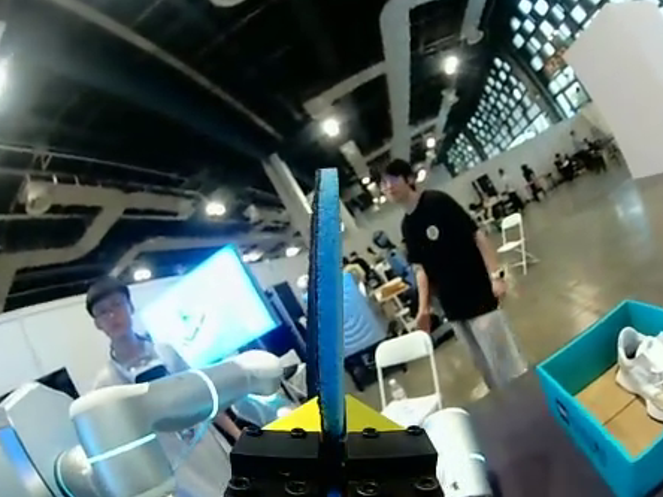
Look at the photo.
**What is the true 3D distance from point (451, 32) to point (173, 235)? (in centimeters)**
Roughly 749.6 centimeters in a straight line.

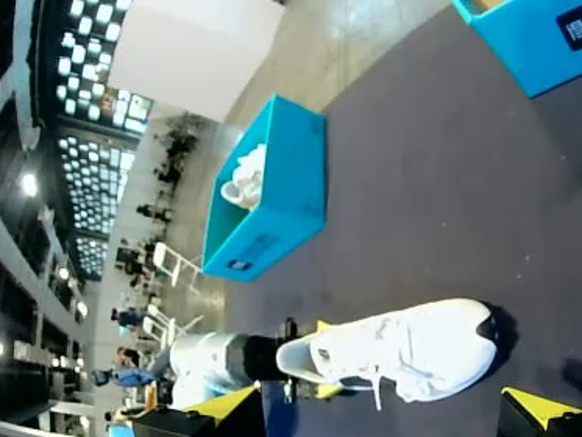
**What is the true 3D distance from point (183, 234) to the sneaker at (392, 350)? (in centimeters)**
Roughly 655.8 centimeters in a straight line.

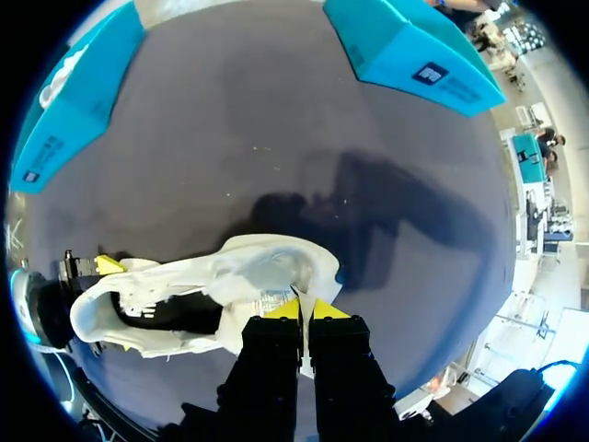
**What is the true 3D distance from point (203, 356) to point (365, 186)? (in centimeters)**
Roughly 31.4 centimeters in a straight line.

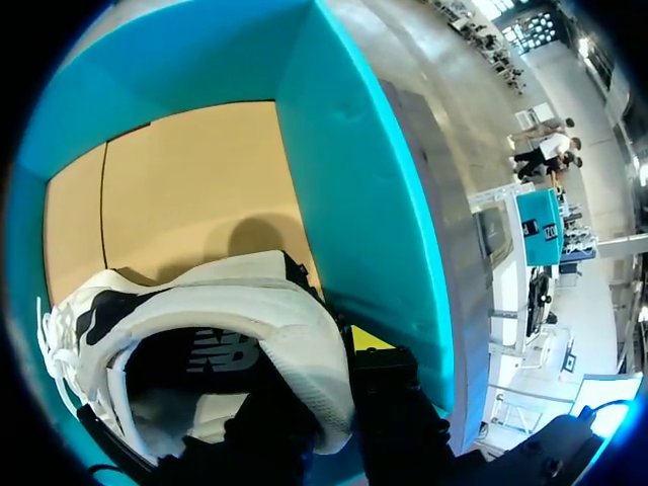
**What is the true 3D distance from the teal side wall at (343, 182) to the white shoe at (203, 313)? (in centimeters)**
Roughly 9.8 centimeters in a straight line.

